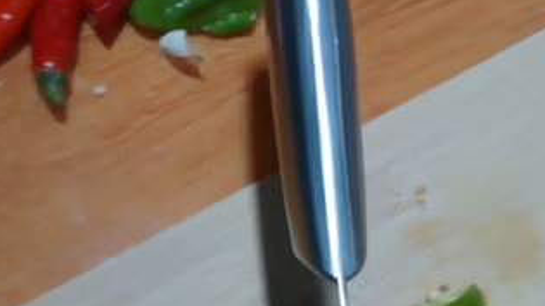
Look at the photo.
Which lies at the greater depth: the point at (300,116) or the point at (372,168)?
=> the point at (372,168)
Quick one: the point at (90,51) or the point at (272,296), which is farther out from the camera?
=> the point at (90,51)
How far is the point at (90,51) away from the point at (372,168)? Answer in metres.
=> around 0.122m
Less than 0.6m between the lens and the point at (253,203)? Return a boolean.
=> true
Does the point at (428,223) lie beyond 0.4m of the camera? Return a boolean.
=> false
Find the distance between the point at (300,116) and the point at (253,203). Answer in metres.
=> around 0.098m
Let me know the depth of the point at (128,61). Answer in metres.
=> around 0.314m
How much distance lies between the point at (272,296) and the point at (128,61), point to point? Answer in metres.
=> around 0.114m
